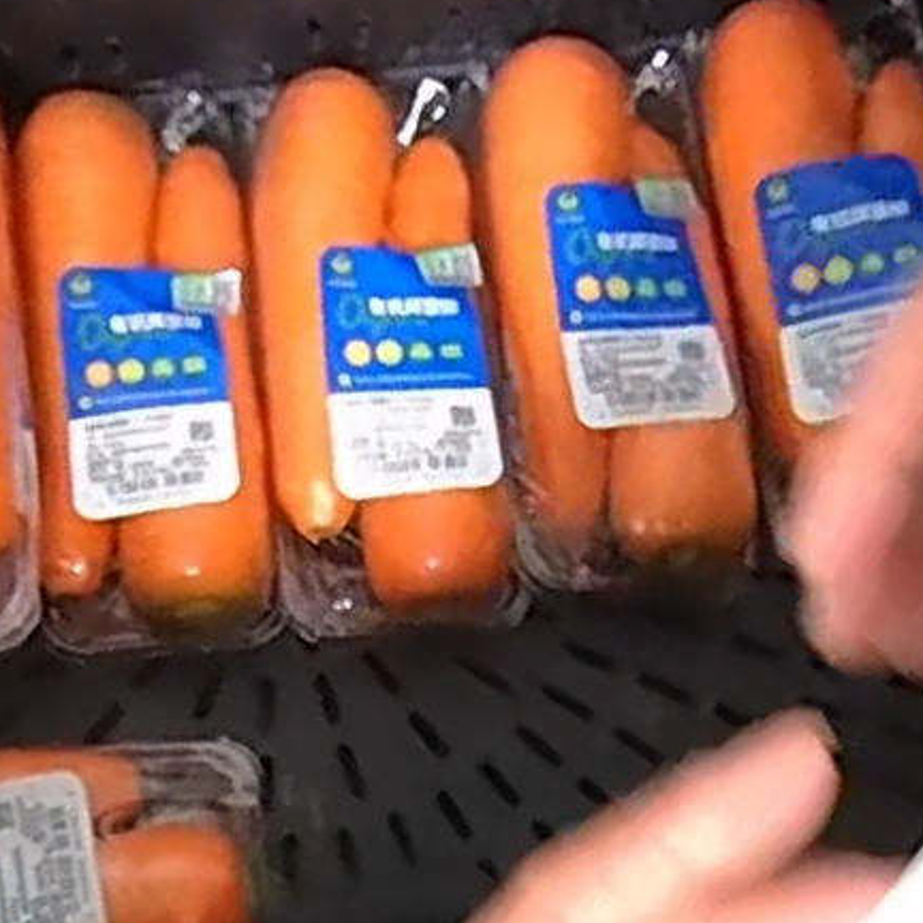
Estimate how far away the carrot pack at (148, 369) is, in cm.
57.7
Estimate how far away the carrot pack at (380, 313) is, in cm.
58.0
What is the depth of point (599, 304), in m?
0.56
